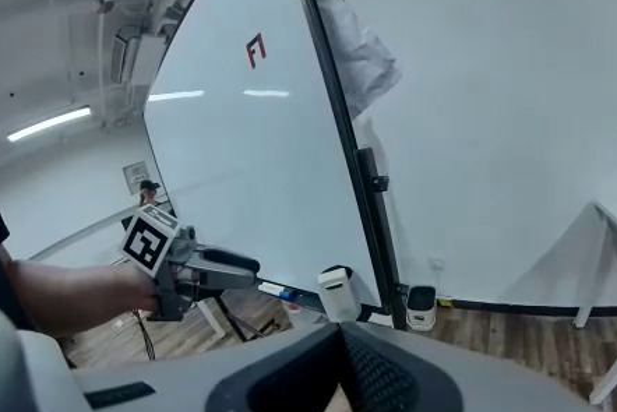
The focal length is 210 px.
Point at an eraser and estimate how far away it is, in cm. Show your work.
Pixel: (338, 291)
Edge pixels: (319, 298), (355, 290)
Span in pixels = sqrt((355 - 319)**2 + (298 - 290)**2) = 37 px
Physical span ~ 7.2 cm
Distance = focal length * physical span / span in pixels = 210 * 7.2 / 37 = 40.9 cm
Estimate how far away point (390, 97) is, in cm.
101.0
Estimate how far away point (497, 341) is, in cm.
96.8
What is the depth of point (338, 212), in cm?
38.3
